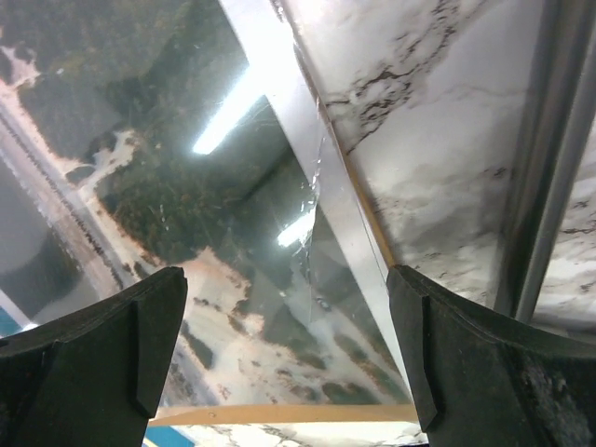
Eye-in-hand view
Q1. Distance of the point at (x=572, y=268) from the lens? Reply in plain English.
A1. That's 13.5 cm.

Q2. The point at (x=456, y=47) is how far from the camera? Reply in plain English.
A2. Depth: 10.8 cm.

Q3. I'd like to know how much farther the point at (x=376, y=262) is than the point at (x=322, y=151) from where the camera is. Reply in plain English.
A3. By about 2.1 cm.

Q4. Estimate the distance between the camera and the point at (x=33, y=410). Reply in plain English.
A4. About 6.4 cm from the camera.

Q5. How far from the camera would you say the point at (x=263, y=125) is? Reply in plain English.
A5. 13.9 cm or so.

